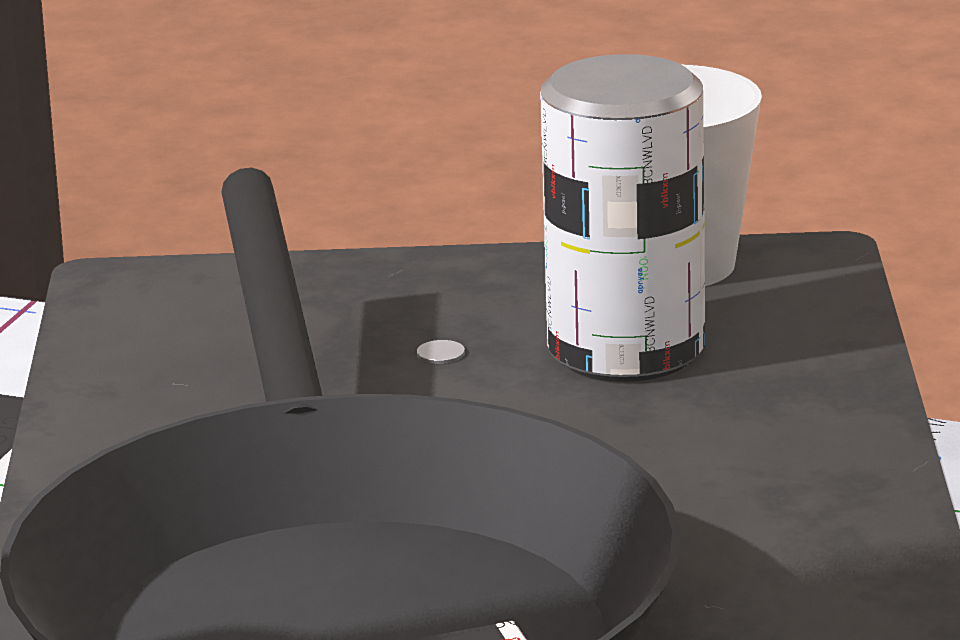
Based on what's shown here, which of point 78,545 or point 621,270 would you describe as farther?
point 621,270

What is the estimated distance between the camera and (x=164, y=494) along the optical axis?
1.376 meters

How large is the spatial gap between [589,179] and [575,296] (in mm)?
54

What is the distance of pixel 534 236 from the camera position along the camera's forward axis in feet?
12.192

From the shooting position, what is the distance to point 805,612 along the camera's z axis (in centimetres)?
133.0

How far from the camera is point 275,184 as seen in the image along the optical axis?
3866 mm

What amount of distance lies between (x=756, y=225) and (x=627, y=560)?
2419 mm

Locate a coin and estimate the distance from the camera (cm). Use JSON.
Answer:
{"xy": [440, 352], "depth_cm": 153.9}

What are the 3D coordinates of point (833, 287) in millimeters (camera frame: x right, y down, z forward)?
(153, -14, 1592)

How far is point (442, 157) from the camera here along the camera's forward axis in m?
3.920

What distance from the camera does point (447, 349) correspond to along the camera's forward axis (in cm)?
154.2

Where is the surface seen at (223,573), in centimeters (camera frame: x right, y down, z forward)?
(-9.5, 9.4, 136.3)

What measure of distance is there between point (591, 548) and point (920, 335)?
7.075 feet

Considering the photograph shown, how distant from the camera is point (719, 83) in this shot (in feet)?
5.293

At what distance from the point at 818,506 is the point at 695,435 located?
0.255 feet

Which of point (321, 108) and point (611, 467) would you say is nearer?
point (611, 467)

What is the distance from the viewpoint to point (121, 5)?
14.434 ft

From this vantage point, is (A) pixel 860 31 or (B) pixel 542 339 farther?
(A) pixel 860 31
